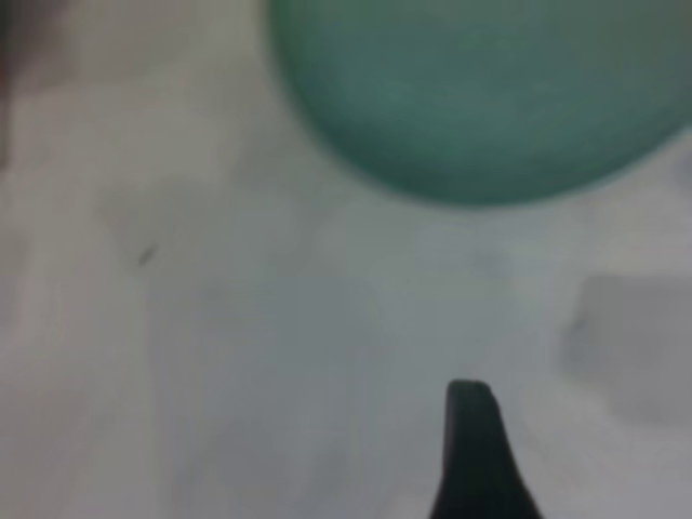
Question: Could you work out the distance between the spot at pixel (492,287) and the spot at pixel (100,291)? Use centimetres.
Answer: 21.2 centimetres

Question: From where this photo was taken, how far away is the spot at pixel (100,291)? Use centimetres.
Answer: Roughly 35.9 centimetres.

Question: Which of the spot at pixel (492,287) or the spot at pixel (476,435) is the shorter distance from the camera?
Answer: Should be the spot at pixel (476,435).

